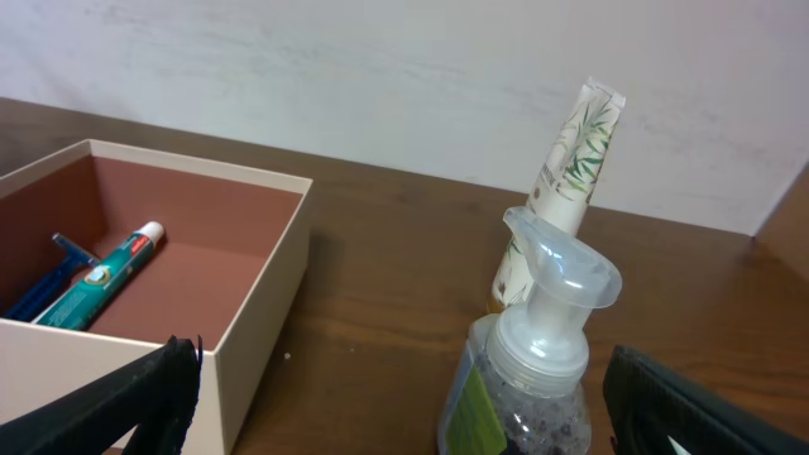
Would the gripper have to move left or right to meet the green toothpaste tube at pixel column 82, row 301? That's left.
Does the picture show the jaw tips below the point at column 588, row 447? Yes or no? No.
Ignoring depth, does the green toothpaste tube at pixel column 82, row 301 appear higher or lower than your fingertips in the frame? In the frame, the green toothpaste tube at pixel column 82, row 301 appears higher than the fingertips.
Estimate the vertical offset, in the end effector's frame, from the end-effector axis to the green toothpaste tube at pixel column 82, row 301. Shift 9.5cm down.
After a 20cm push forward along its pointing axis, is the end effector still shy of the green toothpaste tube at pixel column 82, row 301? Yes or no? no
